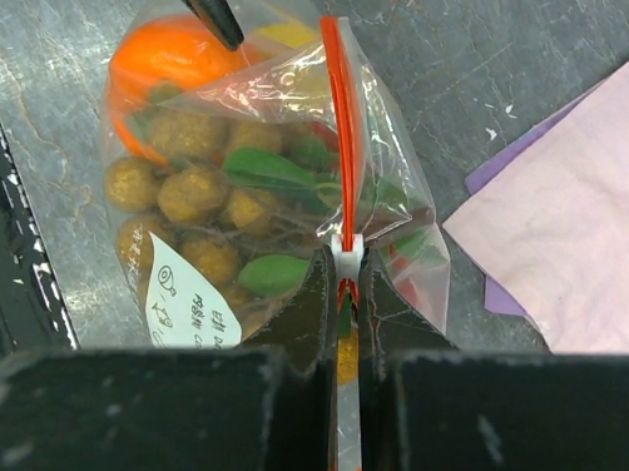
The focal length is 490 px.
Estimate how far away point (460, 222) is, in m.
0.397
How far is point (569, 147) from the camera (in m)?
0.401
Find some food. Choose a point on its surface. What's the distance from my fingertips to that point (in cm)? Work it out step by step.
Where the fingertips would meet: at (350, 256), depth: about 14.9 cm
Food: at (129, 179), depth: about 21.7 cm
Ahead = object depth - fingertip depth = 21.7 - 14.9 = 6.8 cm
Right of the fingertips: about -9.9 cm
Down from the fingertips: about -2.6 cm
Distance = sqrt(ahead^2 + right^2 + down^2) = sqrt(6.8^2 + (-9.9)^2 + (-2.6)^2) = 12.3 cm
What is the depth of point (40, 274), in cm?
34.6
